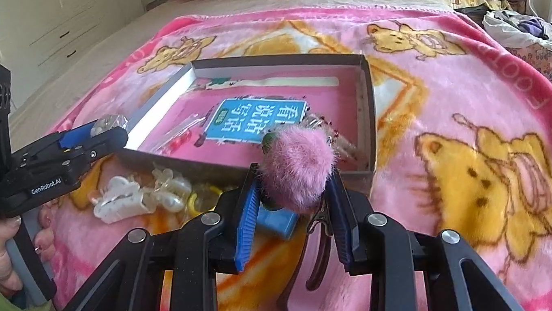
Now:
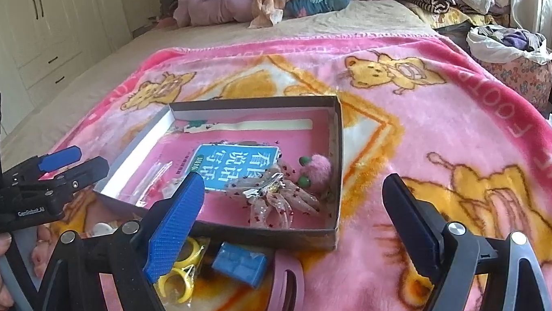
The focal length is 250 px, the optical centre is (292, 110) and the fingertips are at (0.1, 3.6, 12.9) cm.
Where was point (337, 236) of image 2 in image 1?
[372, 183]
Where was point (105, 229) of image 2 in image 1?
[121, 183]
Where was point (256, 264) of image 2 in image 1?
[288, 213]
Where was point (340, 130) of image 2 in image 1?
[369, 86]
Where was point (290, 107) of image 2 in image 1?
[316, 65]
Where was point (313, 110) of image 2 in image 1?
[339, 68]
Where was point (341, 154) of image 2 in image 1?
[373, 107]
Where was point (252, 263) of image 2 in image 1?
[284, 212]
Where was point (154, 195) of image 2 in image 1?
[176, 147]
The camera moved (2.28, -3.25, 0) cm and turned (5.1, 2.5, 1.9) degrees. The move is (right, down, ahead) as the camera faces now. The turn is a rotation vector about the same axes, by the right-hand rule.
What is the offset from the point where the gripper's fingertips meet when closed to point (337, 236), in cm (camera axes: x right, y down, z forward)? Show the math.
Same point in image 1: (372, 183)
Lens distortion: too large to triangulate
Depth ≈ 18.8 cm
Right of the camera ≈ 3.7 cm
Down from the camera ≈ 10.6 cm
From the fingertips = (right, down, depth) - fingertips = (3.7, 10.6, 18.8) - (0.1, 3.6, 12.9) = (3.6, 7.0, 5.9) cm
Would the fingertips close on that exact spot? no
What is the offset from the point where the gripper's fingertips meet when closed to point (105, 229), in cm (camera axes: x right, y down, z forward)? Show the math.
Same point in image 1: (121, 183)
Lens distortion: too large to triangulate
Depth ≈ 20.0 cm
Right of the camera ≈ -21.4 cm
Down from the camera ≈ 13.6 cm
From the fingertips = (right, down, depth) - fingertips = (-21.4, 13.6, 20.0) - (0.1, 3.6, 12.9) = (-21.5, 10.0, 7.1) cm
Would the fingertips close on that exact spot? no
